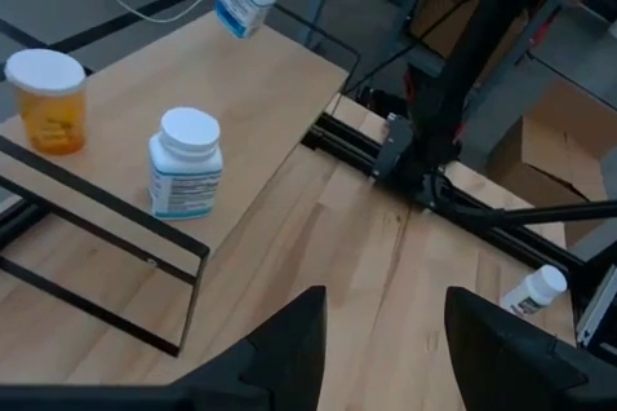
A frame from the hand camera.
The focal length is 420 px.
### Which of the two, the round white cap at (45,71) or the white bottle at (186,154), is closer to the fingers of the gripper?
I'd say the white bottle.

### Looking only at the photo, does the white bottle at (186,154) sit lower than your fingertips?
No.

